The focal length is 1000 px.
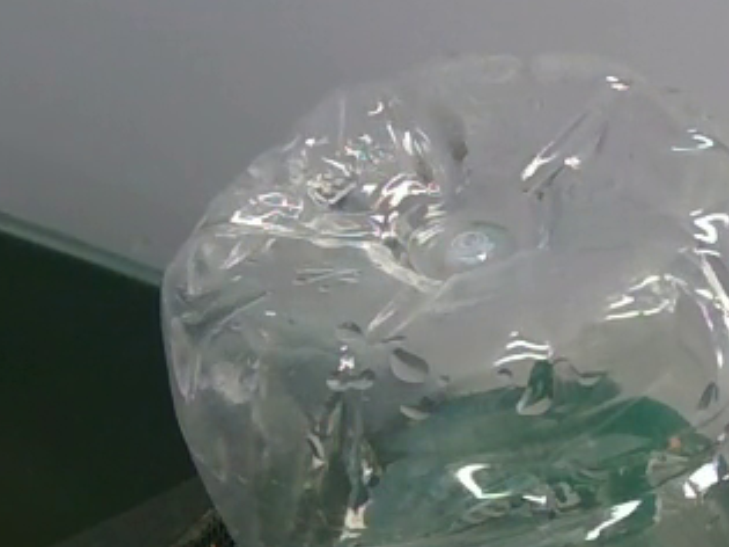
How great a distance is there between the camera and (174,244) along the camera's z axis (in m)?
0.486

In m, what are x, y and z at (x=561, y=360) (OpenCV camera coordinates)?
(0.022, 0.009, 0.108)

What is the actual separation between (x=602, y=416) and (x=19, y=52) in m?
0.375

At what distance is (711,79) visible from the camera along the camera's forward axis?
457mm

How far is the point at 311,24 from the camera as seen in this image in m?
0.433

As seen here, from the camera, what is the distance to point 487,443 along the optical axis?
107 millimetres

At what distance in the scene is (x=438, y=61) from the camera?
0.444 meters

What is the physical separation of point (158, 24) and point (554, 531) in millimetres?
361

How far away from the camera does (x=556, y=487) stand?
0.106m

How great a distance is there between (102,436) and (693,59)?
0.310 metres

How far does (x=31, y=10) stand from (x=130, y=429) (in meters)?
0.172

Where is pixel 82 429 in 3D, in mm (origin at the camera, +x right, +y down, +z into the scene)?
(-114, 66, 450)

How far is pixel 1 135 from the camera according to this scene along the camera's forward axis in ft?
1.479

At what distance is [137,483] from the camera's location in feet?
1.548

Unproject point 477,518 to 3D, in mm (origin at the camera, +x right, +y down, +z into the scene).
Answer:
(12, 26, 106)

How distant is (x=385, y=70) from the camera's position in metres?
0.446
